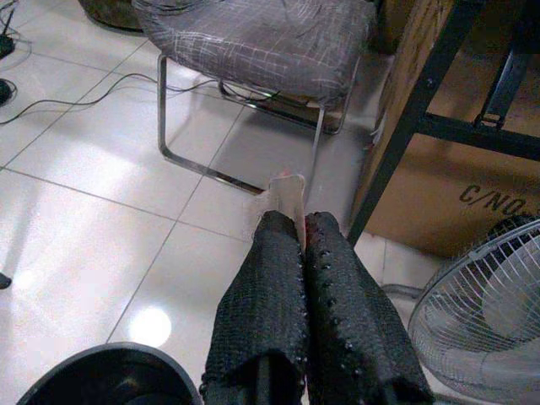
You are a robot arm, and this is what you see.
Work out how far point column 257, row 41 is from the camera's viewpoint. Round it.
Approx. 27 inches
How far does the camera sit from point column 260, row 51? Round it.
Approx. 26 inches
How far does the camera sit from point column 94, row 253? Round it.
Approx. 33 inches
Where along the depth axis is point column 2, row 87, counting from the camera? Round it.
Approx. 45 inches
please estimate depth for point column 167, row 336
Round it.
Approx. 29 inches
